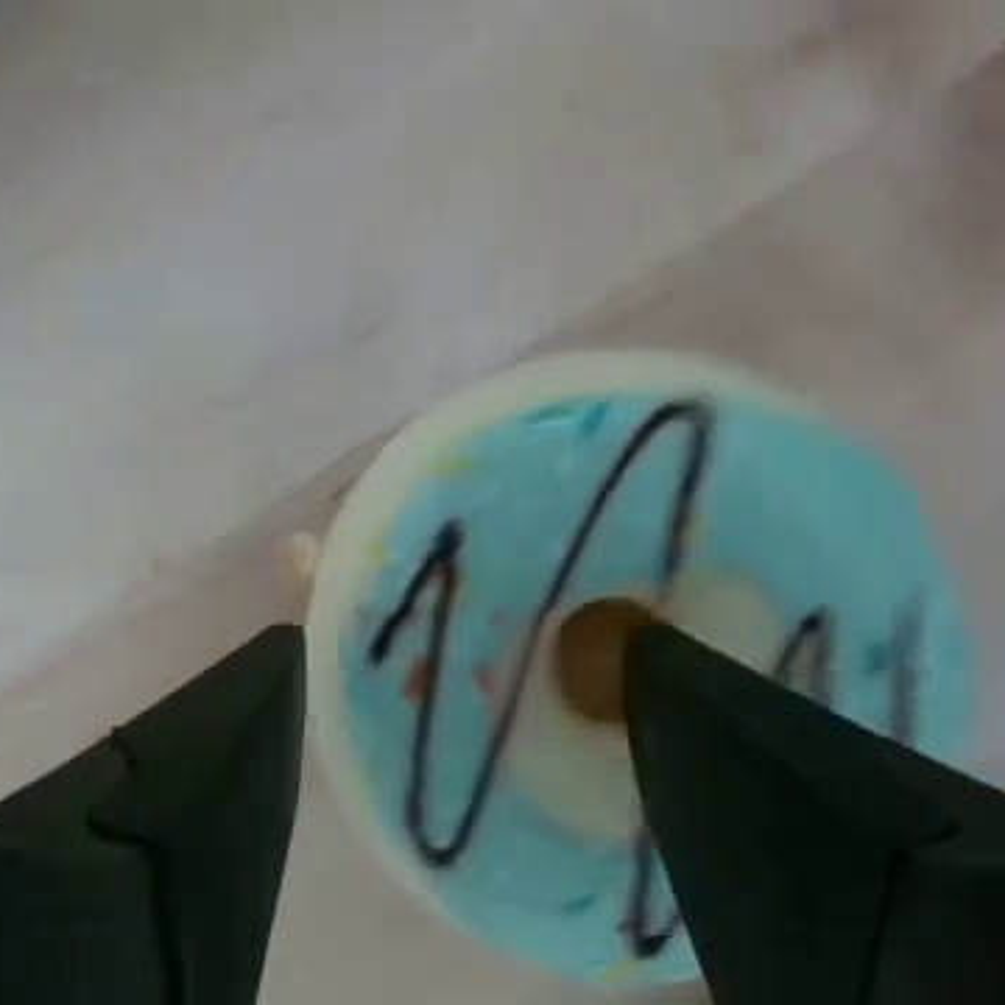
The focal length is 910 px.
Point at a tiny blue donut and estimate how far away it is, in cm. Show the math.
Location: (621, 489)
Edge pixels: (377, 851), (855, 440)
Size in pixels = √((855 - 377)² + (851 - 440)²) = 630 px
Real size ≈ 7.7 cm
Distance from the camera = focal length × real size / size in pixels = 910 × 7.7 / 630 = 11.1 cm
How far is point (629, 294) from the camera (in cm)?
13.3
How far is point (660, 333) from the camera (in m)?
0.133
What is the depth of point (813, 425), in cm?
10.7
